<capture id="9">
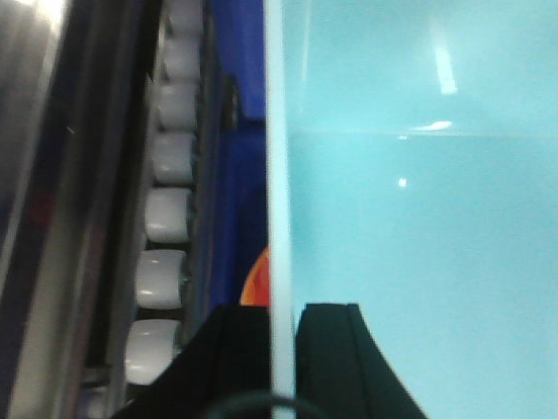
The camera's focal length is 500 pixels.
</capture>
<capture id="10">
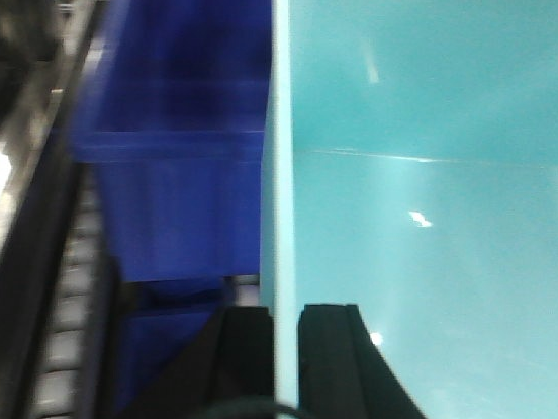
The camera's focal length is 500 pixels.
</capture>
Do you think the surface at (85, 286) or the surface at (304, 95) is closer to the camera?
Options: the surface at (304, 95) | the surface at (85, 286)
the surface at (304, 95)
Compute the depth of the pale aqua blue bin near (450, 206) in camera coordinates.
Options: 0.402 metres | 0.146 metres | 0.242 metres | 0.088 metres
0.242 metres
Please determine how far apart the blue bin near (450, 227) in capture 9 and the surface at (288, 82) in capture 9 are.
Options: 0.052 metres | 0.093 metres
0.093 metres
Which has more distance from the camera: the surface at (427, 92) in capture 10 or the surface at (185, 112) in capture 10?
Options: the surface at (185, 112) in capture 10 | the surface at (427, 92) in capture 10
the surface at (185, 112) in capture 10
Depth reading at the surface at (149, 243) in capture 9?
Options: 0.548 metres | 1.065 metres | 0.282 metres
0.282 metres
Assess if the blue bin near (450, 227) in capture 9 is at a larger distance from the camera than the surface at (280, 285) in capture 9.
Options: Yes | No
Yes
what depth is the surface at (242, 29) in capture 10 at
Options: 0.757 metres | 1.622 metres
0.757 metres
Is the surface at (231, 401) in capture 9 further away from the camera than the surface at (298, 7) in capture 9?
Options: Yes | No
No
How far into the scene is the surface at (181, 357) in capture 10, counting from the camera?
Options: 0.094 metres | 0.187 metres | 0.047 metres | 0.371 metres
0.094 metres
